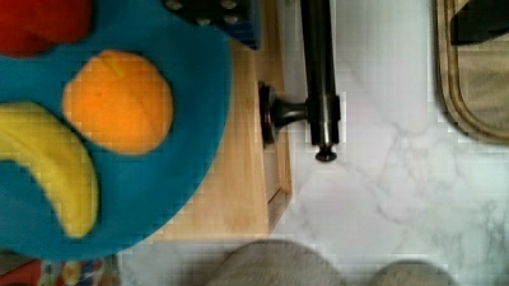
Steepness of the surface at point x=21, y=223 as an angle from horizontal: 32°
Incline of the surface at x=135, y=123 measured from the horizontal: 37°
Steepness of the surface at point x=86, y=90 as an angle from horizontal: 8°
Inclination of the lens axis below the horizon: 76°
